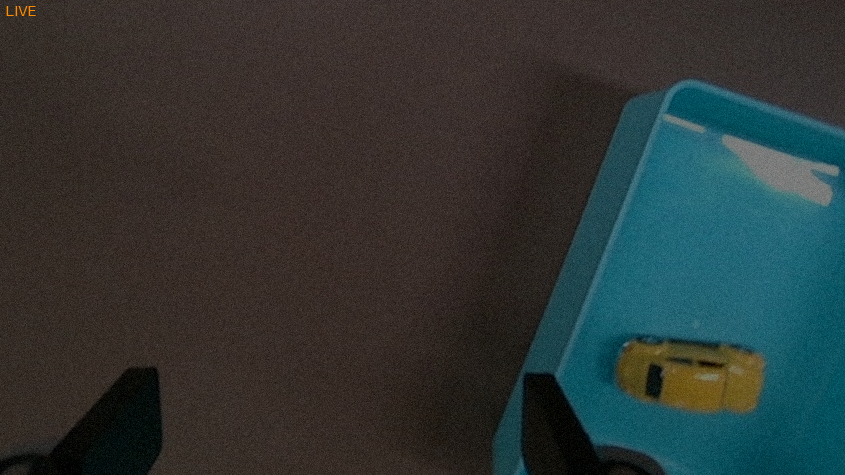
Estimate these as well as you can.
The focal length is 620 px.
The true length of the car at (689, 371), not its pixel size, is 10.4 centimeters.
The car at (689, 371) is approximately 4.8 centimeters in width.
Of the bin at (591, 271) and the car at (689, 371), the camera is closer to the bin.
